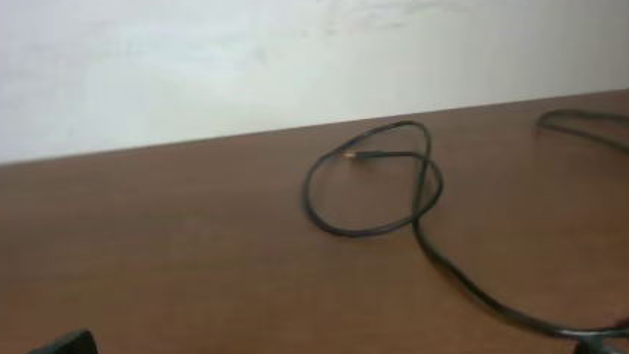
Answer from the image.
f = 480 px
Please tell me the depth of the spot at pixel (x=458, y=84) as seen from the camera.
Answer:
23.4 inches.
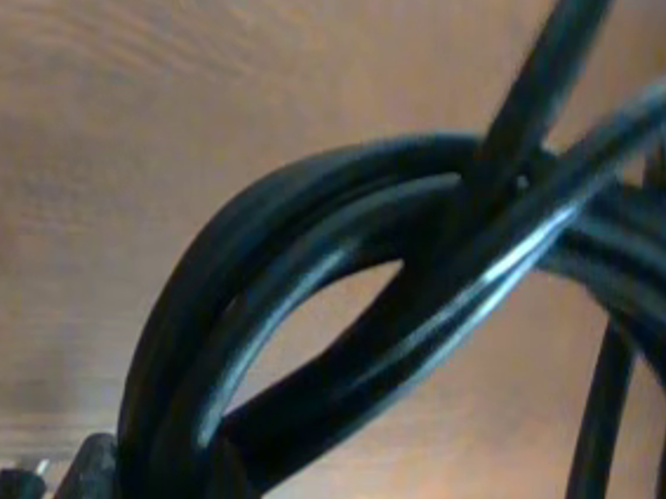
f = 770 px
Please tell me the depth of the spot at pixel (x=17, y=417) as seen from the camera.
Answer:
9.7 inches.
